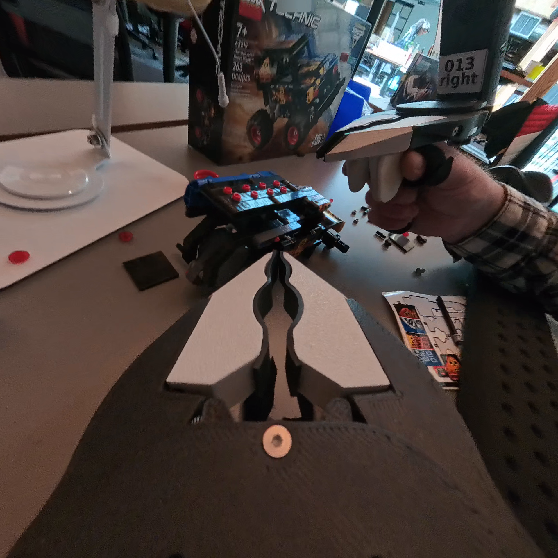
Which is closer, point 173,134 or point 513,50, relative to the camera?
point 173,134

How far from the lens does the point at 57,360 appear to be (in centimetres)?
14.2

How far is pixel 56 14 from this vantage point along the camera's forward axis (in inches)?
28.08

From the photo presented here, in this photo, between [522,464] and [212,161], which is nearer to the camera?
[522,464]

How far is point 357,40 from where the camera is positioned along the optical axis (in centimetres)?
35.8

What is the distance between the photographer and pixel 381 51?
424.1cm

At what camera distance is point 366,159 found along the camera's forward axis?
0.703ft

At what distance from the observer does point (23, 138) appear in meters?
0.253

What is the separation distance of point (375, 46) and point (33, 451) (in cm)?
627.4

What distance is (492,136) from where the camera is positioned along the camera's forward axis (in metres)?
2.051

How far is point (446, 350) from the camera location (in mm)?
238

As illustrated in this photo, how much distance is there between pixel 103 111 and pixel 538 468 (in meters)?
0.471

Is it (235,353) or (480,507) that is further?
(235,353)

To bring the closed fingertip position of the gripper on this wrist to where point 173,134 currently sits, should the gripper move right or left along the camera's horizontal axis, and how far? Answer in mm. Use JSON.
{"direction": "left", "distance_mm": 164}

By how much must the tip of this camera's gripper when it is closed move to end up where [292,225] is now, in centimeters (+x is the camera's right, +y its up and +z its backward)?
(1.1, 2.9, -4.3)

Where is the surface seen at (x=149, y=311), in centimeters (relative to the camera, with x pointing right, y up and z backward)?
(-9.8, -2.5, -17.7)

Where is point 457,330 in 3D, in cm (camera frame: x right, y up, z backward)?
(19.7, -5.7, -25.9)

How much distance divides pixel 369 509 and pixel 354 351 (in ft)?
0.123

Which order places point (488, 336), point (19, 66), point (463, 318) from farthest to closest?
point (19, 66) > point (463, 318) > point (488, 336)

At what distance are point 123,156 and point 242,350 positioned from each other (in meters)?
0.324

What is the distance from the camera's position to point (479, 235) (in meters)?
0.258

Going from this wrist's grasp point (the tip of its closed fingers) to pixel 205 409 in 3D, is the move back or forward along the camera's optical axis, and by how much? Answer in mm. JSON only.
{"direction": "back", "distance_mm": 93}

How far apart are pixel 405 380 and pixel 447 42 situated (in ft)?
0.942

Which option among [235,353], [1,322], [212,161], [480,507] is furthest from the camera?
[212,161]

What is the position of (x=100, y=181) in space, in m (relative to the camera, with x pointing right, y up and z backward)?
(-0.183, 0.100, -0.240)

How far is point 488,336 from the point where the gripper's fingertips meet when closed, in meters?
0.245

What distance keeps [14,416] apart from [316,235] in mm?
223
